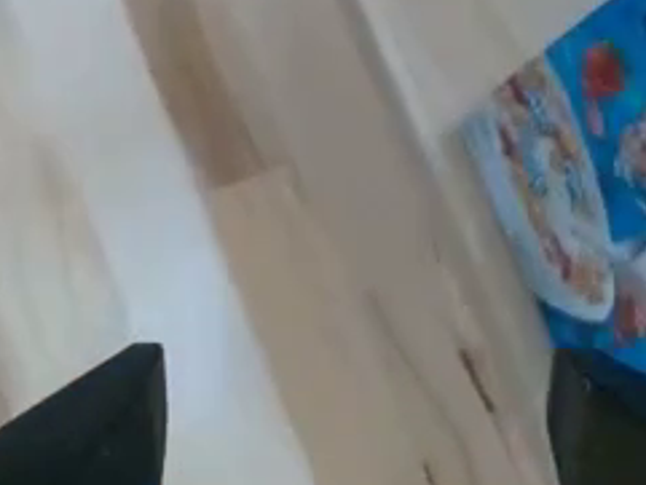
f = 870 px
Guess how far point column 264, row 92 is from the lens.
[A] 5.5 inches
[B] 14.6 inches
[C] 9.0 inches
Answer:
[B]
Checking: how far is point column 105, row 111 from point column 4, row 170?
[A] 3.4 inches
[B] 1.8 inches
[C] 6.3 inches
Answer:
[B]
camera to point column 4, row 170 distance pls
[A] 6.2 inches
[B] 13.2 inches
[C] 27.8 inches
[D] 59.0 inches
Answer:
[B]
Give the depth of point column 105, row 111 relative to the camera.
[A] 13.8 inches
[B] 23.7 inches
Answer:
[A]
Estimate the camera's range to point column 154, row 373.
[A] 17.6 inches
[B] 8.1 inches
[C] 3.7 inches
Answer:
[C]
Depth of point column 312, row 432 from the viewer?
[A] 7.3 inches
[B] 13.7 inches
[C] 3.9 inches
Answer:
[B]
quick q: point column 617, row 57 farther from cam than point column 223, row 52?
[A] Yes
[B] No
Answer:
[B]
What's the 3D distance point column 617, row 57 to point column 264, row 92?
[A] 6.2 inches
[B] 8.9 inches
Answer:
[B]
